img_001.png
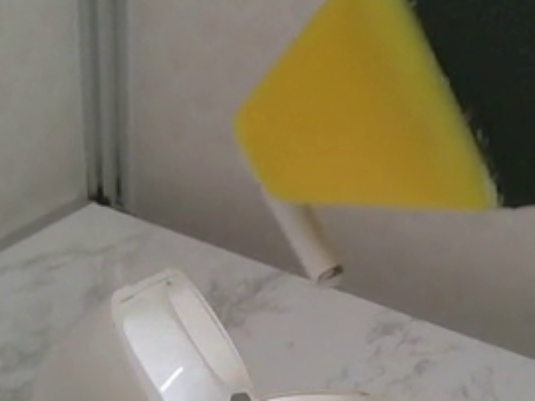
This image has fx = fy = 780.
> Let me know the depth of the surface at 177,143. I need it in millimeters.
Roughly 849 mm from the viewpoint.
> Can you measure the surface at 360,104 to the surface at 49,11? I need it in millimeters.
Straight line: 727 mm.
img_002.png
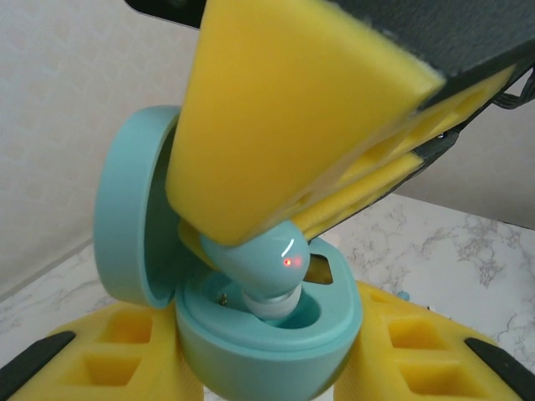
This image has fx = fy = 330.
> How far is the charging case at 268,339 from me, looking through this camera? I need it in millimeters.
Roughly 53 mm from the viewpoint.
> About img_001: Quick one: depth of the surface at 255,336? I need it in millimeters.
The camera is 649 mm from the surface at 255,336.
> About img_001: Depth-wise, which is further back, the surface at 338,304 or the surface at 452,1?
The surface at 338,304 is the more distant one.
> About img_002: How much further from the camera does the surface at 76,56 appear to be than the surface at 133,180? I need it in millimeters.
About 463 mm further away.
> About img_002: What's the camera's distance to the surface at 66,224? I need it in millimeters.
Close to 580 mm.
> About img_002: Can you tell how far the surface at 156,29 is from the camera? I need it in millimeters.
About 617 mm.
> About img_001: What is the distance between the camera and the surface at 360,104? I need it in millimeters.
It's 97 mm away.
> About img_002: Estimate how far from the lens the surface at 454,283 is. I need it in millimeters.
Maybe 480 mm.
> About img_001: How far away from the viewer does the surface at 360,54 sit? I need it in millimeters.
I'd estimate 94 mm.
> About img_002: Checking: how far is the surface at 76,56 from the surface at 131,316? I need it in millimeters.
576 mm
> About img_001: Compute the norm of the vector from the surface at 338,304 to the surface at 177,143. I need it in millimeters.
About 267 mm, straight-line.
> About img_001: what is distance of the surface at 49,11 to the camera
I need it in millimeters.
Roughly 771 mm.
